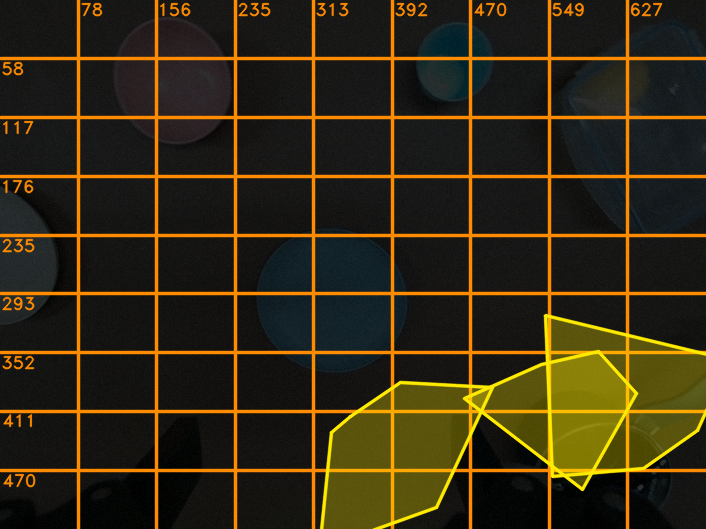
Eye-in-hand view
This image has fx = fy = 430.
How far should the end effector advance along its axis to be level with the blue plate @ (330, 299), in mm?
420mm.
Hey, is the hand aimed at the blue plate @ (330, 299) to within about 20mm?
No.
